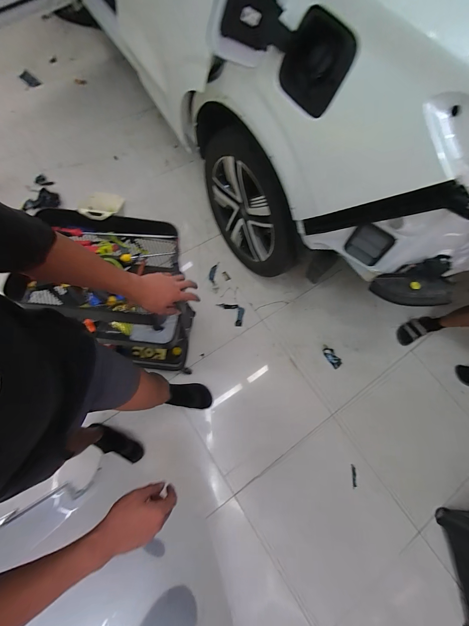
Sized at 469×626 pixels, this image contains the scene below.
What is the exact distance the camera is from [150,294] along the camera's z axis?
1.982ft

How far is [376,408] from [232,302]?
0.989 meters

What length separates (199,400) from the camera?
131.4 cm

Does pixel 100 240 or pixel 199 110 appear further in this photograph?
pixel 199 110

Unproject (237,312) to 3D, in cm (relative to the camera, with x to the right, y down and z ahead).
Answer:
(1.6, -0.4, 158.8)

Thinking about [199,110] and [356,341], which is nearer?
[199,110]

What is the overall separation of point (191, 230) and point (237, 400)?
1.066 meters

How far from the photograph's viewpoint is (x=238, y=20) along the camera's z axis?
63.8 cm

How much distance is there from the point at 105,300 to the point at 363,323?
131.9 cm

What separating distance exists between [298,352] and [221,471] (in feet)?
2.257

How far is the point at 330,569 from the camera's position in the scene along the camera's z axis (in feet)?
4.287

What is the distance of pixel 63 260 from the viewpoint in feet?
1.575

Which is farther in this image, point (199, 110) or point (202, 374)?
point (202, 374)

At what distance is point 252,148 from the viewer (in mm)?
1214

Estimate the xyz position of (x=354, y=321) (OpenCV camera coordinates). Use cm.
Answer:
(65.6, 4.8, 154.6)

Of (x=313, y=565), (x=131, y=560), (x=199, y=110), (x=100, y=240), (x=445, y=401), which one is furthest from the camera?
(x=445, y=401)

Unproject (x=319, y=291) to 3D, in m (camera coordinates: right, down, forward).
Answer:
(0.483, -0.122, 1.612)

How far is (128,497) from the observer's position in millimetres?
484

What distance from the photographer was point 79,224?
84.8 cm

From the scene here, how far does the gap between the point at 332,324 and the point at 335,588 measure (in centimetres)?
120.3

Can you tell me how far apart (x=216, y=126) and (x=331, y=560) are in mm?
2041

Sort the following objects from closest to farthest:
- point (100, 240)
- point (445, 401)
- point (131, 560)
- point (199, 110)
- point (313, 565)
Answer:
point (131, 560) → point (100, 240) → point (199, 110) → point (313, 565) → point (445, 401)

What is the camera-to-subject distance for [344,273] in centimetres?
164.1
